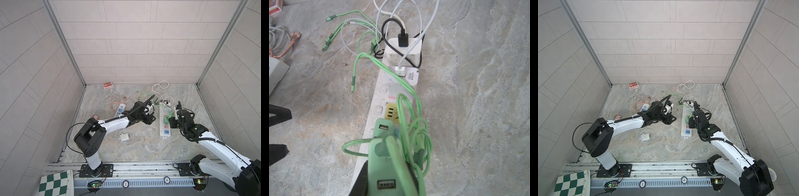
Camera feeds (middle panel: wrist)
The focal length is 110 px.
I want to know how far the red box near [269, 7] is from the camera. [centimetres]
It's about 38.3 centimetres away.
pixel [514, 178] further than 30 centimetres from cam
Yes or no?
no
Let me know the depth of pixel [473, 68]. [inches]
About 10.1 inches from the camera.
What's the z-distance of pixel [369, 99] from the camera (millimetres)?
The camera is 248 millimetres from pixel [369, 99].
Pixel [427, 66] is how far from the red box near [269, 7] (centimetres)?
My estimate is 61.5 centimetres.
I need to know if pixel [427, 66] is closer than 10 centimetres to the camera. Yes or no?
no
